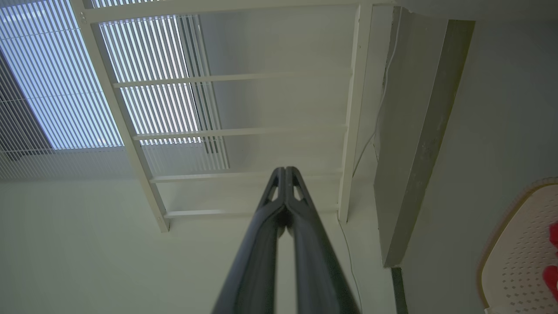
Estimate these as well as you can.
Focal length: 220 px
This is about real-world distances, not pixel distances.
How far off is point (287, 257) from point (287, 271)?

Looks like 55 mm.

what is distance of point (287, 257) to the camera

That's 928 mm.

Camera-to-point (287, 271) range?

It's about 910 mm away.

